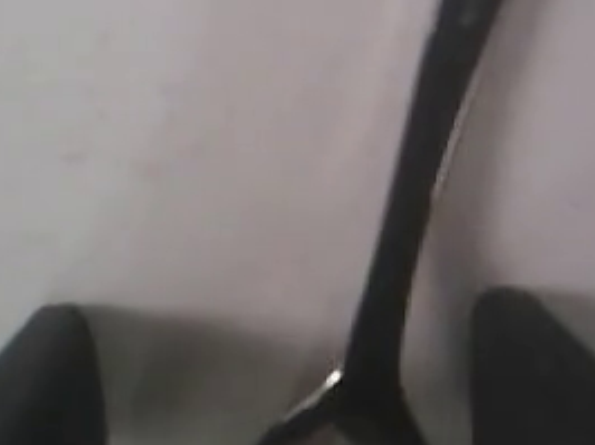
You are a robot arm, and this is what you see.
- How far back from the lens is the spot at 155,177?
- Estimated at 0.111 m.
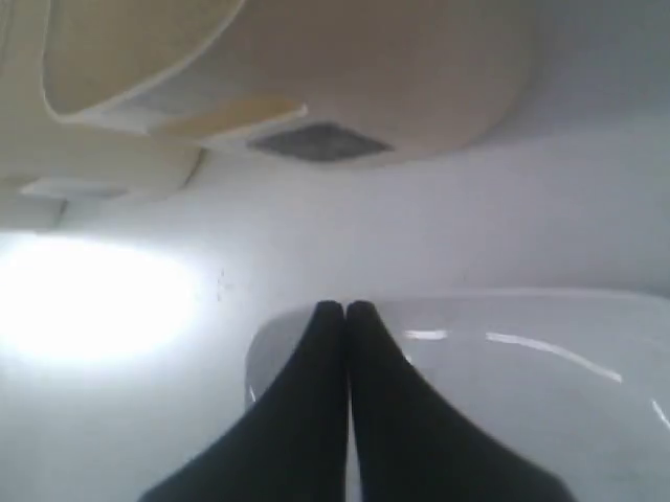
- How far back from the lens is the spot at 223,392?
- Estimated at 0.319 m.
